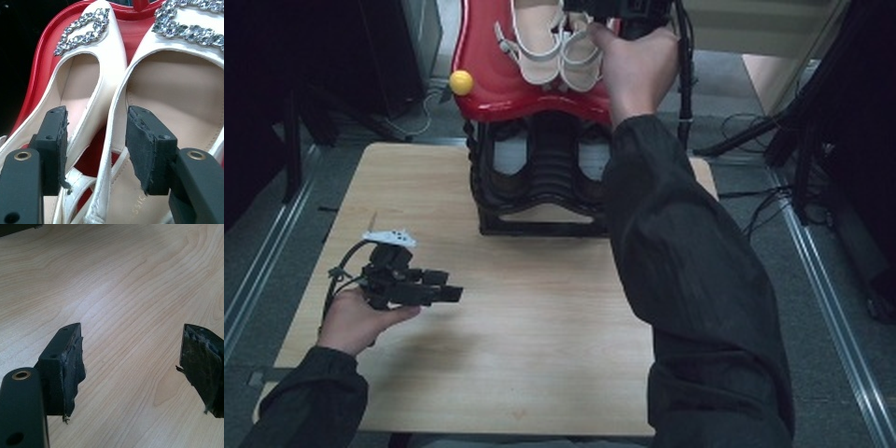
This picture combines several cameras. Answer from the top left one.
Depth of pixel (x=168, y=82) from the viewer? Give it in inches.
6.7 in.
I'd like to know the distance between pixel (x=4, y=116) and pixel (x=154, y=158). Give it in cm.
128.8 cm.
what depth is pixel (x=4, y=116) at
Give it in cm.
117.5 cm.
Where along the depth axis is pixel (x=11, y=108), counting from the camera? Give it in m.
1.206 m.
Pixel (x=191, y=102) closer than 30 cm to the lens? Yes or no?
Yes.
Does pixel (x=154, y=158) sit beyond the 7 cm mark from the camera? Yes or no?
Yes.
